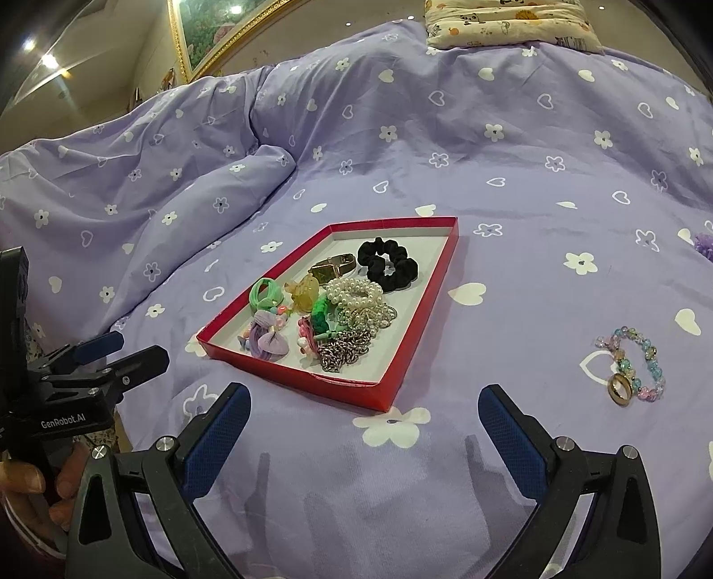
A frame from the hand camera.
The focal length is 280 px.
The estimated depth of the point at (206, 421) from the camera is 0.08 m.
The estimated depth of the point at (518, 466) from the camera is 0.07 m.
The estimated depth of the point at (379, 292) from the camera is 0.27 m.
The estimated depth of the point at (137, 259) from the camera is 0.50 m.
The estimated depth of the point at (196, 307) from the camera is 0.37 m.
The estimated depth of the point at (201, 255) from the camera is 0.58 m.
